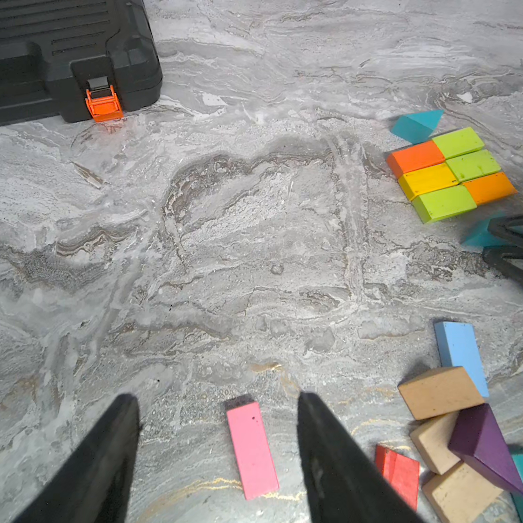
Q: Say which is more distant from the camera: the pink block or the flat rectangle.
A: The flat rectangle.
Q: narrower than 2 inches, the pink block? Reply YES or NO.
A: YES.
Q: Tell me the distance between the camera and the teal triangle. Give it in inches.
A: ~15.5 inches.
